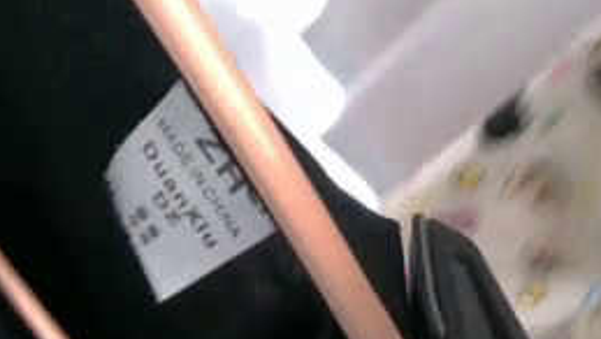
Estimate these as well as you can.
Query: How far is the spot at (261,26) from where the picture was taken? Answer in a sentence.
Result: In this image, the depth of the spot at (261,26) is roughly 145 cm.
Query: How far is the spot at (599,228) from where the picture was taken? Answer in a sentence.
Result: In this image, the depth of the spot at (599,228) is roughly 50 cm.
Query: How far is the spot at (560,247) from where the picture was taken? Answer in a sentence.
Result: In this image, the depth of the spot at (560,247) is roughly 55 cm.
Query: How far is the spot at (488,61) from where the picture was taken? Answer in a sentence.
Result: In this image, the depth of the spot at (488,61) is roughly 111 cm.
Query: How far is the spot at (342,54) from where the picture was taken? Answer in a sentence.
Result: In this image, the depth of the spot at (342,54) is roughly 139 cm.
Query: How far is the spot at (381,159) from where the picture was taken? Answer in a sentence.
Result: In this image, the depth of the spot at (381,159) is roughly 132 cm.
